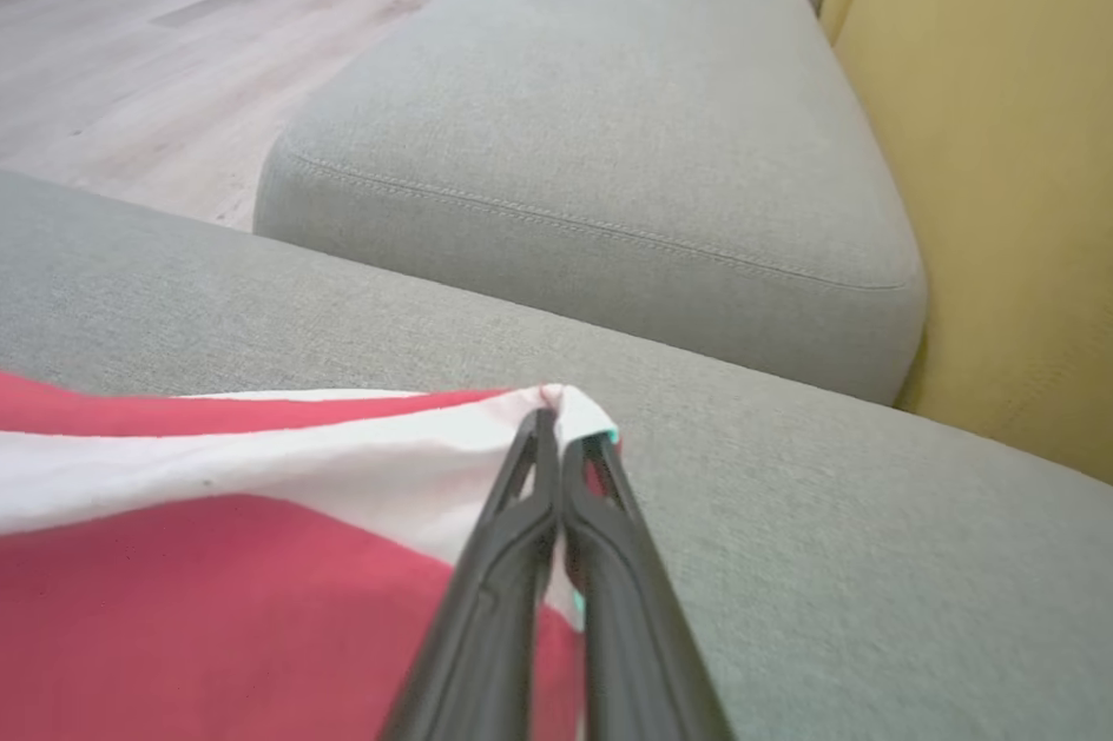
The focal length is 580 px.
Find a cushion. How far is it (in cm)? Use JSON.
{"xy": [586, 152], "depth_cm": 46.0}
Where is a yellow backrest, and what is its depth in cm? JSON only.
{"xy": [1074, 38], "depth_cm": 40.3}
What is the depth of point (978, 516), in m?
0.25
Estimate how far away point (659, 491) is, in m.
0.23
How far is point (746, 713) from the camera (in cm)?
17.2
